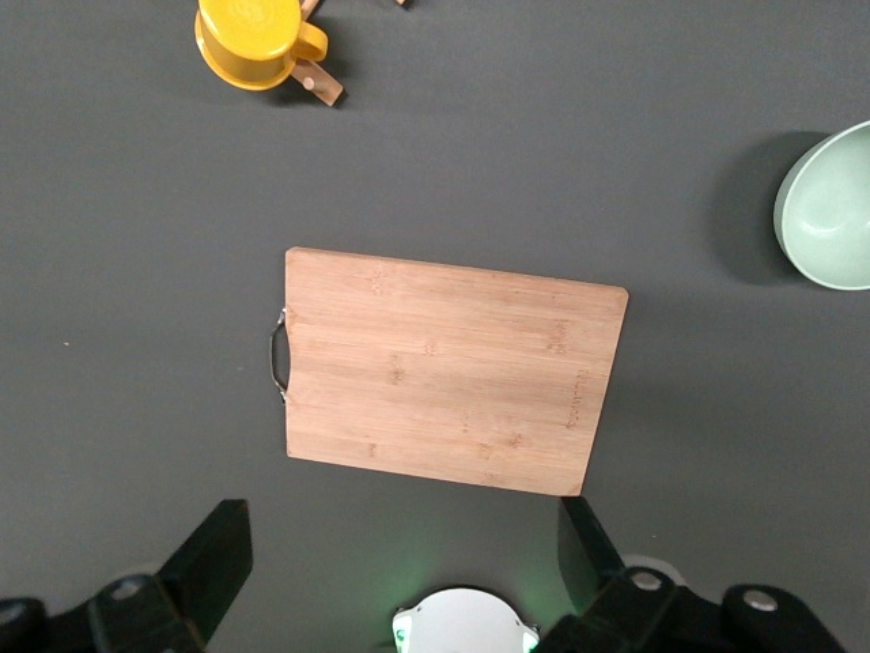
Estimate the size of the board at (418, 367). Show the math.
Physical size ~ 32.5 cm
Endpoints: (289, 350), (603, 393)
Size in the image = sqrt((603 - 289)**2 + (393 - 350)**2) = 317 px
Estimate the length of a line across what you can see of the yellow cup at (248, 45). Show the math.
Physical size ~ 9.8 cm
Endpoints: (199, 45), (326, 45)
Size in the image = 326 - 199 = 127 px
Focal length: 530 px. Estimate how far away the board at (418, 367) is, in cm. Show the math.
Depth = focal length * physical size / size in the image = 530 * 32.5 / 317 = 54.3 cm
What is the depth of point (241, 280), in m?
0.53
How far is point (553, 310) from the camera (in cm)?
50.7
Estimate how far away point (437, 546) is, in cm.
62.4
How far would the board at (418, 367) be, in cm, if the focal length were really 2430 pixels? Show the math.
Depth = focal length * physical size / size in the image = 2430 * 32.5 / 317 = 249.1 cm
